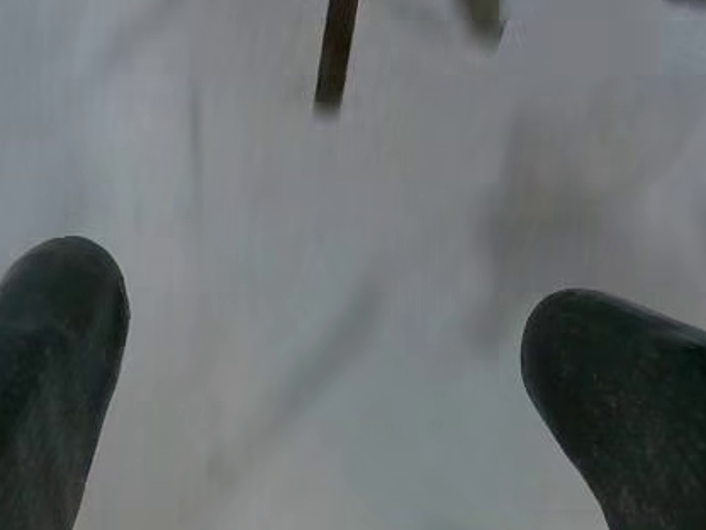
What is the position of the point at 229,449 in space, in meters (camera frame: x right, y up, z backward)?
(-0.037, -0.055, -0.203)

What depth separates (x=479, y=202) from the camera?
0.645ft

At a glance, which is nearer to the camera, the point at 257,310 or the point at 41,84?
the point at 41,84

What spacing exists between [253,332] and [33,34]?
0.093 meters

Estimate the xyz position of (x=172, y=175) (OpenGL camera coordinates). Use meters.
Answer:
(-0.043, 0.021, -0.162)

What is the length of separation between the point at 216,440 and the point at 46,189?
0.089 metres

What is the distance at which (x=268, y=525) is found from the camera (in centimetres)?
22.1

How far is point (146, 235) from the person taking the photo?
16.5 cm

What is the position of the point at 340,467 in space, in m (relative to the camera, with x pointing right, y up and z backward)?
(-0.004, -0.065, -0.222)

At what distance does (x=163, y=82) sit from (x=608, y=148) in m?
0.125

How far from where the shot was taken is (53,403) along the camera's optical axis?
0.227 ft

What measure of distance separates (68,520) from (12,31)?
4.10 inches

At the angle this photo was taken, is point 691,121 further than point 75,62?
Yes

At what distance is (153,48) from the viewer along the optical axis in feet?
0.485

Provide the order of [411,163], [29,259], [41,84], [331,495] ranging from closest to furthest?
[29,259], [41,84], [411,163], [331,495]

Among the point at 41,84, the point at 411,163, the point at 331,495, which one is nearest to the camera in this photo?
the point at 41,84

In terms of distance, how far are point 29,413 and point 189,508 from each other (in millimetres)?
156

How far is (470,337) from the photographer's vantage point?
218mm

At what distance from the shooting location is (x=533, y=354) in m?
0.108

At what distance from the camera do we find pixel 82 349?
0.078 m

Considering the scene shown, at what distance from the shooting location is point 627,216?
0.218m
